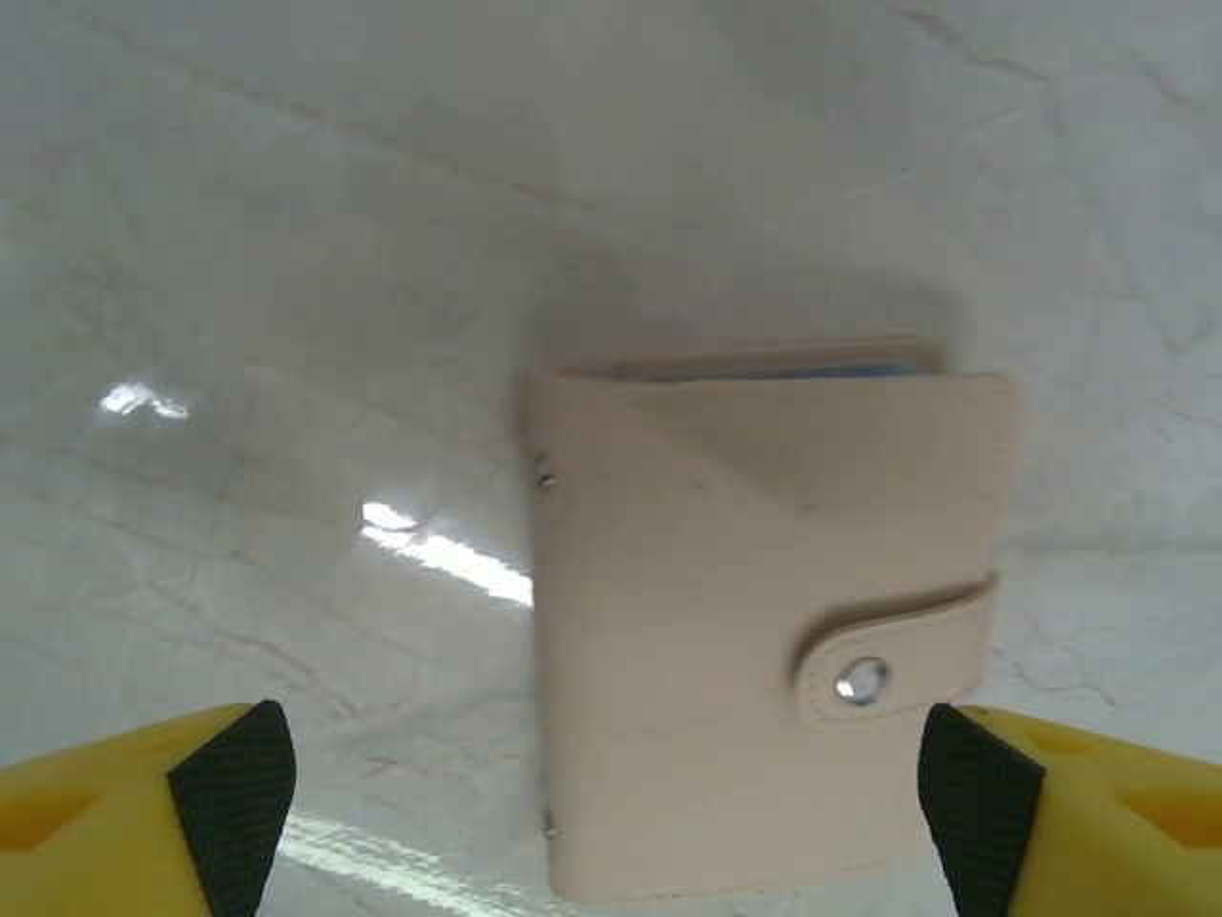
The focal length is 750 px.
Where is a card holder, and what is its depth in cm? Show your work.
Pixel: (764, 631)
Opposite edges: (537, 633), (993, 610)
Span in pixels = √((993 − 537)² + (633 − 610)²) = 457 px
Real span ≈ 8.1 cm
Distance = focal length × real span ÷ span in pixels = 750 × 8.1 ÷ 457 = 13.3 cm
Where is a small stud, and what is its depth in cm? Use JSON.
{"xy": [863, 681], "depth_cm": 13.0}
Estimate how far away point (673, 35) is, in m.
0.11
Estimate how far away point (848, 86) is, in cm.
11.6
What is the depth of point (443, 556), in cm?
13.1
